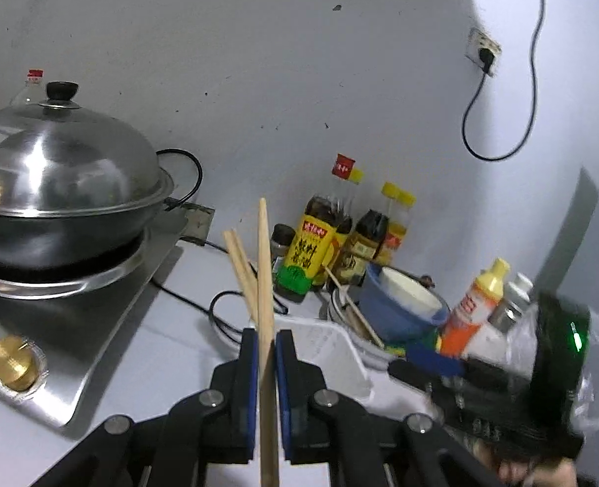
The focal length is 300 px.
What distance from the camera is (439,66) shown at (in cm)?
50.4

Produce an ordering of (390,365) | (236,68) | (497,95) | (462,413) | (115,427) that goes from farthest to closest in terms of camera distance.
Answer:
1. (497,95)
2. (236,68)
3. (390,365)
4. (462,413)
5. (115,427)

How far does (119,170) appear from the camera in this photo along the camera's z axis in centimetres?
25.2

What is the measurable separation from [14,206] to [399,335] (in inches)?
19.60

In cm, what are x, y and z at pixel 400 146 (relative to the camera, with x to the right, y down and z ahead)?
(20.6, -19.5, 56.9)

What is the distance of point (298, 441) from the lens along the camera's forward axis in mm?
64

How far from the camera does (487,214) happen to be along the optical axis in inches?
25.71

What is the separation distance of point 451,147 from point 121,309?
65.9 centimetres

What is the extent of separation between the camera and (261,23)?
0.444 metres

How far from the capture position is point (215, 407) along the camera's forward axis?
7.2 centimetres

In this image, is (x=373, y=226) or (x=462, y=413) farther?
(x=373, y=226)

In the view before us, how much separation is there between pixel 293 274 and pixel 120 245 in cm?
29.6

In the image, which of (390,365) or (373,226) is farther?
(373,226)

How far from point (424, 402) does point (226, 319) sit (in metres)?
0.340

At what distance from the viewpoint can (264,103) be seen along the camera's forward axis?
51.0 cm

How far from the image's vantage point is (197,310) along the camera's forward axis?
409 millimetres

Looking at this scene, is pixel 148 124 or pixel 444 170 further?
pixel 444 170

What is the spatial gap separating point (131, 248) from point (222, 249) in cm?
28.5

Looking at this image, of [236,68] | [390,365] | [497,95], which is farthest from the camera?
[497,95]

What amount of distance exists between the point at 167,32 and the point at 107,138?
33.4cm

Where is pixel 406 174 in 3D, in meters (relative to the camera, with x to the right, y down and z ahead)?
(0.224, -0.144, 0.594)

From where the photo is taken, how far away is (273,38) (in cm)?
45.9

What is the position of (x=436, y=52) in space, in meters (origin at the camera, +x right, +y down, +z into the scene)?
(0.296, -0.395, 0.491)
